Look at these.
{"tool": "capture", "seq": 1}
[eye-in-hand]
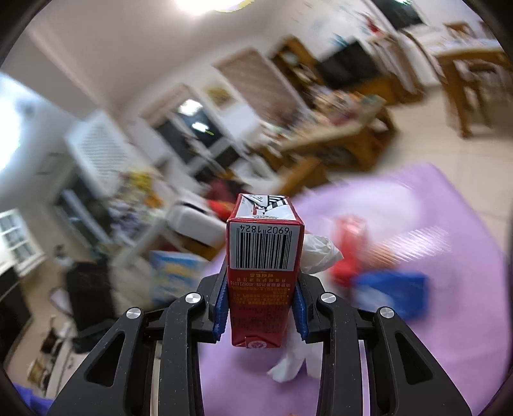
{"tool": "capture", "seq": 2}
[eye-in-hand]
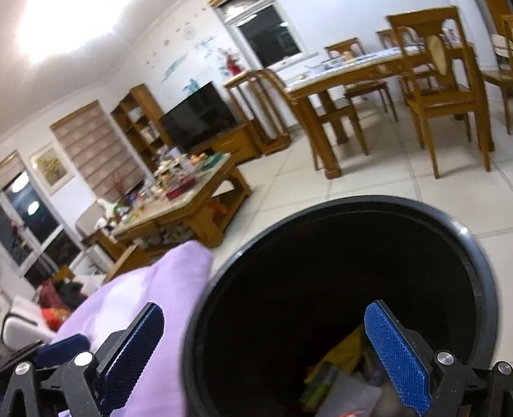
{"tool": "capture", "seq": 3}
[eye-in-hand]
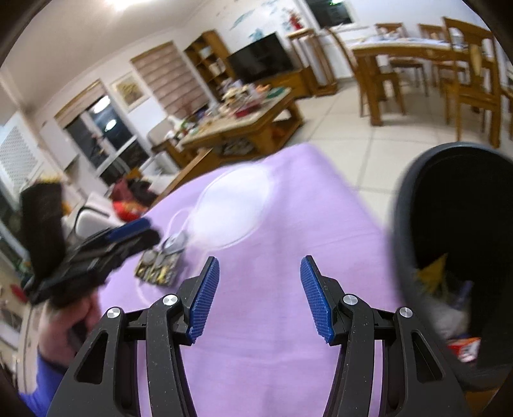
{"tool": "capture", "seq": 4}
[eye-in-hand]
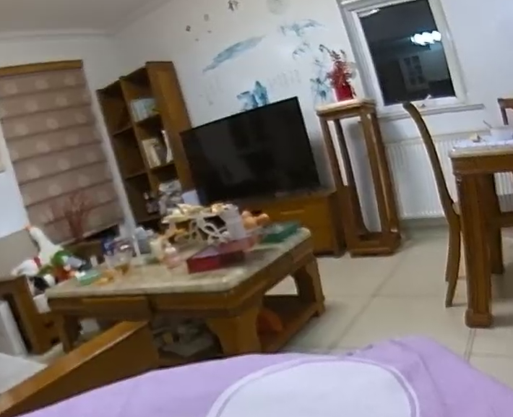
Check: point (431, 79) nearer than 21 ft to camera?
Yep.
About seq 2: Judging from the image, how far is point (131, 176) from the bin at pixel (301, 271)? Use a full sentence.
The segment joining point (131, 176) and the bin at pixel (301, 271) has a length of 14.2 ft.
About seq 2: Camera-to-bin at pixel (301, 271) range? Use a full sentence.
Along the camera's viewing axis, the bin at pixel (301, 271) is 1.0 ft out.
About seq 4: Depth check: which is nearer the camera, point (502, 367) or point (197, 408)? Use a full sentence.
Between point (502, 367) and point (197, 408), the lens is nearest to point (197, 408).
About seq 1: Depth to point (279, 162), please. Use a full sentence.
Point (279, 162) is at a depth of 9.4 ft.
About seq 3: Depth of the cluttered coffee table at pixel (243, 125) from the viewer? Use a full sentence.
Measured from the camera, the cluttered coffee table at pixel (243, 125) is 5.1 ft away.
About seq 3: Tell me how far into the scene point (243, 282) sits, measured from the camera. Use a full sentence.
Looking through the camera, point (243, 282) is about 0.7 ft away.
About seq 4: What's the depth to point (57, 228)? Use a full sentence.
The depth of point (57, 228) is 12.2 ft.
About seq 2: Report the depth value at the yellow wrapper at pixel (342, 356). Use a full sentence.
Relative to the camera, the yellow wrapper at pixel (342, 356) sits at a depth of 1.1 ft.
